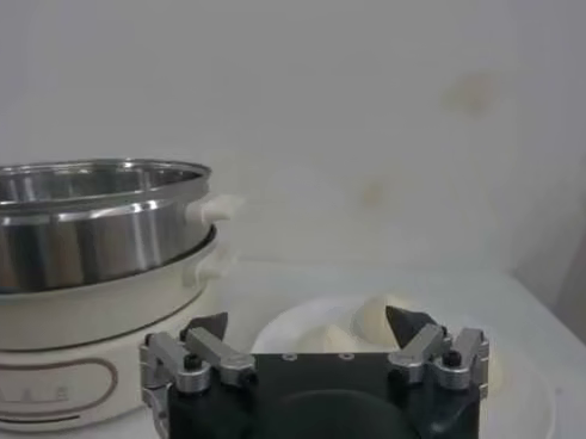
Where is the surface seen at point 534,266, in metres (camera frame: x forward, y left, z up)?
(0.715, -0.441, -0.086)

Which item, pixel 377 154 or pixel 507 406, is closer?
pixel 507 406

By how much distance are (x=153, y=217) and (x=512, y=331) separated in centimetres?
49.2

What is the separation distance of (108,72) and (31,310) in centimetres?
57.9

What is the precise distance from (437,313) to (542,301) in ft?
0.978

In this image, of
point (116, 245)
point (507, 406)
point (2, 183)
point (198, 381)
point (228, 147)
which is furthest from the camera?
point (228, 147)

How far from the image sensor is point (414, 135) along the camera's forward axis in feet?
2.231

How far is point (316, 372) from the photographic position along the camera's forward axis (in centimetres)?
15.2

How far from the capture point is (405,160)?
27.26 inches

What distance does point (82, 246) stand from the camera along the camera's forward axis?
31.5cm

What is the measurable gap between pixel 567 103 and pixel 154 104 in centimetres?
71.7

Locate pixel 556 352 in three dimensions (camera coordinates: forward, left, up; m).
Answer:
(0.489, -0.332, -0.167)

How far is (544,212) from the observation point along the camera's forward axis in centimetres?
68.5

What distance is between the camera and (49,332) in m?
0.322

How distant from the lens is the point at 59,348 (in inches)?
13.09

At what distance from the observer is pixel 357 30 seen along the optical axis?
65.3cm

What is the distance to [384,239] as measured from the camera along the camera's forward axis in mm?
733

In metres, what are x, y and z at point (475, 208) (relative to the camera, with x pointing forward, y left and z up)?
(0.696, -0.323, 0.020)

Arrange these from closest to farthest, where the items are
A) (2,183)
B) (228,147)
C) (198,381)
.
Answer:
(198,381)
(2,183)
(228,147)

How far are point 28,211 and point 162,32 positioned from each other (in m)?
0.537

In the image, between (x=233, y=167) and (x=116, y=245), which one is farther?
(x=233, y=167)

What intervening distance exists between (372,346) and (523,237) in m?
0.396

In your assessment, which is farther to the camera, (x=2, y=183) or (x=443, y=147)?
(x=443, y=147)
